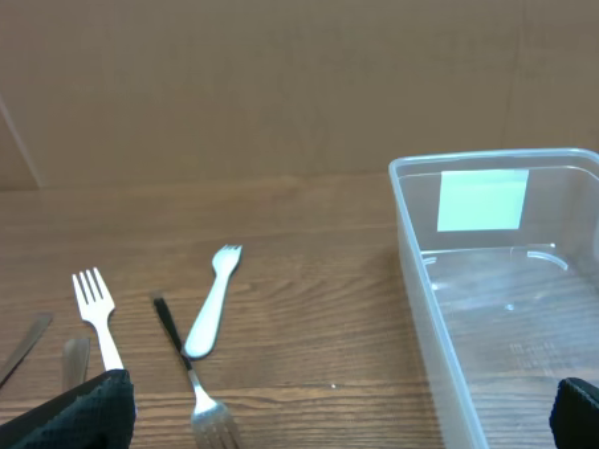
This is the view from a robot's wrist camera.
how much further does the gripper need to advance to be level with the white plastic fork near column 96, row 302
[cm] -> 25.1 cm
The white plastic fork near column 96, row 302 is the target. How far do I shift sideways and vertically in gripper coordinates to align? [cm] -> 22.6 cm to the left, 14.9 cm down
